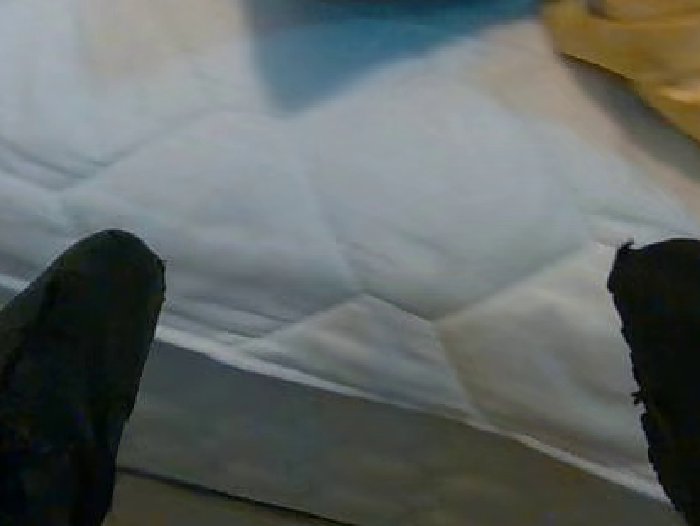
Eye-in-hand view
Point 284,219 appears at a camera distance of 311 mm.
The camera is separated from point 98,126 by 330 mm.
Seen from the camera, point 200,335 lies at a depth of 320 mm.
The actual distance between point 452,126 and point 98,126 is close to 172 mm.
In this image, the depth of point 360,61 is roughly 338 mm.
